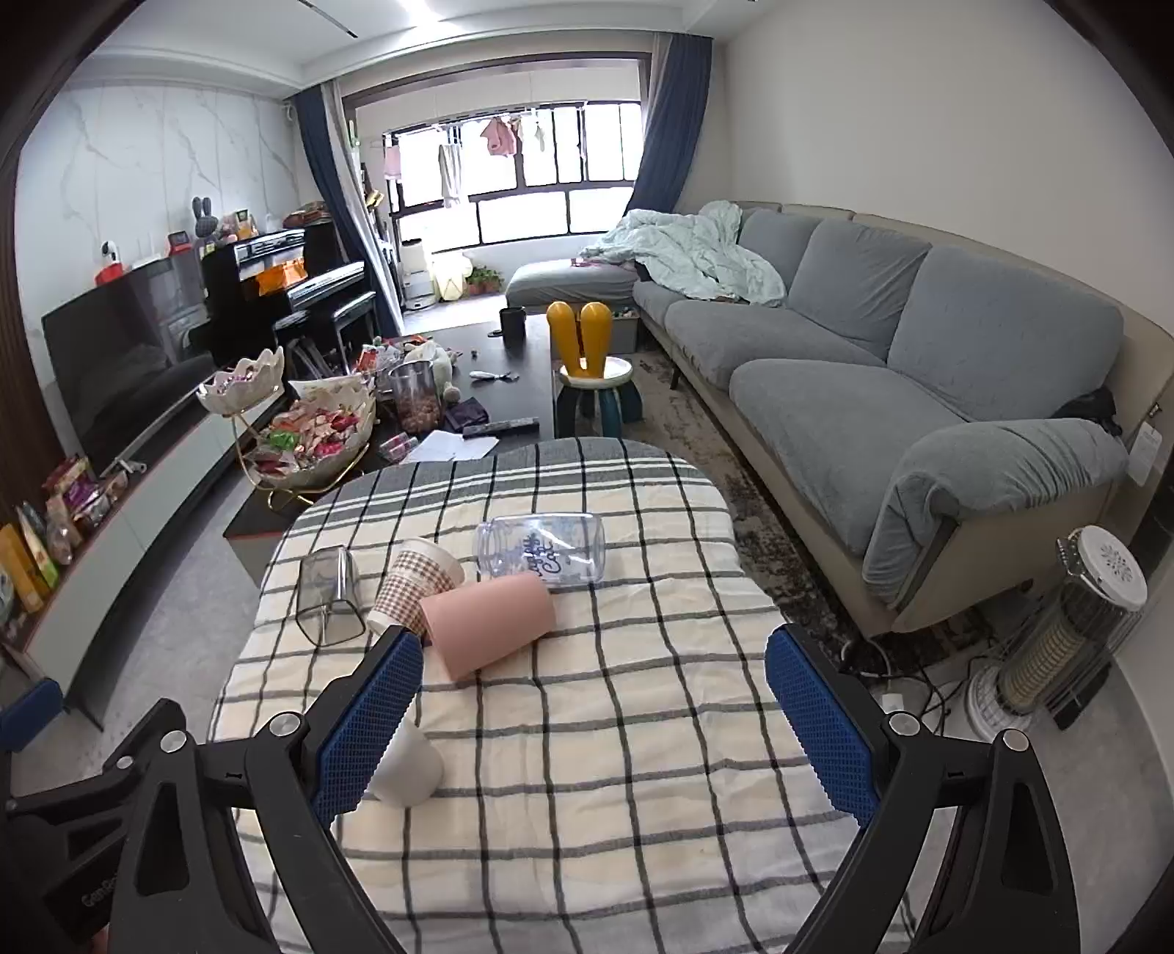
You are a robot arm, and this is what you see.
> Facing the lens head-on, would the white cup @ (x=409, y=773) be off to your left or right?
(a) right
(b) left
a
> Suppose the image is a map with north at the bottom. Is the pink cup @ (x=478, y=624) north of the white cup @ (x=409, y=773)?
(a) yes
(b) no
b
